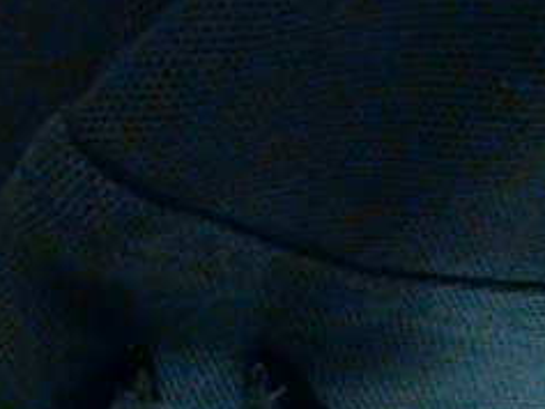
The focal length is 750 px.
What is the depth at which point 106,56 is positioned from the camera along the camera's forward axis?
8.7 cm

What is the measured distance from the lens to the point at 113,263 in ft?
0.30

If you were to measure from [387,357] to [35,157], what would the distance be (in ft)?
0.17

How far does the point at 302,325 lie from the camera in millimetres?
100

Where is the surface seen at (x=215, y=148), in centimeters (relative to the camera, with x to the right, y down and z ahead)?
(-0.7, -0.7, 9.0)

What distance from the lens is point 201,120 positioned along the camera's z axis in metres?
0.09

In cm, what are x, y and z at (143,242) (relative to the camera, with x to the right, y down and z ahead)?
(-1.6, 0.5, 9.1)

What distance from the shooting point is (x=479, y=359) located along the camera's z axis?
105mm

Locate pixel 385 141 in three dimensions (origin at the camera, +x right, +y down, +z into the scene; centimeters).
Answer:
(1.4, -0.8, 9.4)

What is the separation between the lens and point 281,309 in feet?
0.33

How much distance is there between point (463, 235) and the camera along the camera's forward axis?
99 millimetres

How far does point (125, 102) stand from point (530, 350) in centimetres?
6.3

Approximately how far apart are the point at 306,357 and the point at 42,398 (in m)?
0.03

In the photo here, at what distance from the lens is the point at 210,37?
0.08 m

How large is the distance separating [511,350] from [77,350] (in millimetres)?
57

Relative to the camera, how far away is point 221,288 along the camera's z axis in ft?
0.32

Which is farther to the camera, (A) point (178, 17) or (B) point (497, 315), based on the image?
(B) point (497, 315)

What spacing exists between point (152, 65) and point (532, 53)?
0.04 metres
